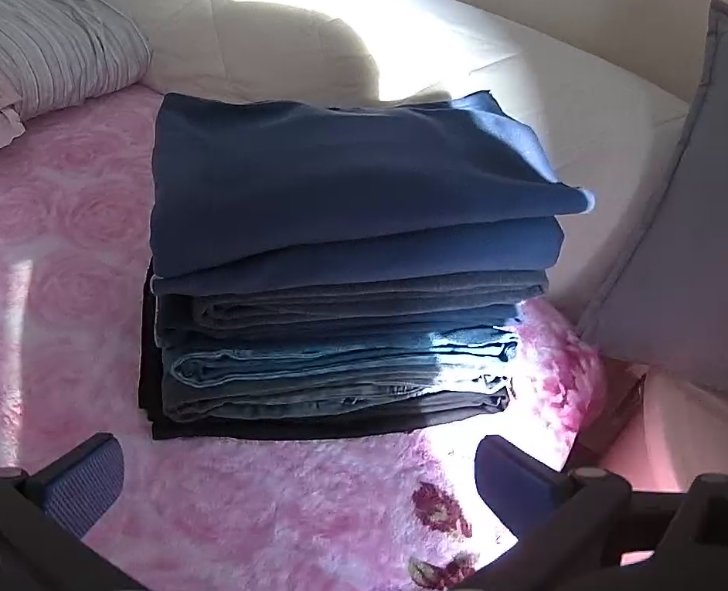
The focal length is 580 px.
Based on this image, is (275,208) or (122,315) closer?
(275,208)

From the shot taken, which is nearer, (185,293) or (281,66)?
(185,293)

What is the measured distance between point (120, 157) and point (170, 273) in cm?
46.8

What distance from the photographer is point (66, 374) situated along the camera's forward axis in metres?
0.507

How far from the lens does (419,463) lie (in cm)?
51.5

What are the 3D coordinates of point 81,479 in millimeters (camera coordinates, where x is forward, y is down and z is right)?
(104, 38, -57)

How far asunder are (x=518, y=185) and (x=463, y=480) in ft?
0.874

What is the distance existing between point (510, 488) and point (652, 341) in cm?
58.0

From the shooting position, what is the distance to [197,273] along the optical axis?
15.90 inches

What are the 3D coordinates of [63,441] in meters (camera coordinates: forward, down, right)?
(0.456, 0.132, -0.268)

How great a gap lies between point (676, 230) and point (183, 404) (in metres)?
0.540

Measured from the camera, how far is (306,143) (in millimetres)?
441

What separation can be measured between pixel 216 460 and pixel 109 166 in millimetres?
485

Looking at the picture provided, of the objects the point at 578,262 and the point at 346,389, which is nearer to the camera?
the point at 346,389

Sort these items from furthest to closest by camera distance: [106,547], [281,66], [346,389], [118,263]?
[281,66], [118,263], [346,389], [106,547]

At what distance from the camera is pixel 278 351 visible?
473 millimetres

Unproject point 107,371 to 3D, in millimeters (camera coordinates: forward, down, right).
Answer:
(521, 75, -250)

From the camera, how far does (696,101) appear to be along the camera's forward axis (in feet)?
1.757

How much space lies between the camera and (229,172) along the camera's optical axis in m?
0.415

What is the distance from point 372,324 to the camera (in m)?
0.482

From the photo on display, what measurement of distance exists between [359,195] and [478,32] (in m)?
0.412

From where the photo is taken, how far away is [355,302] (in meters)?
0.456

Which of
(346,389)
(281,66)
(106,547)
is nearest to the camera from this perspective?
(106,547)
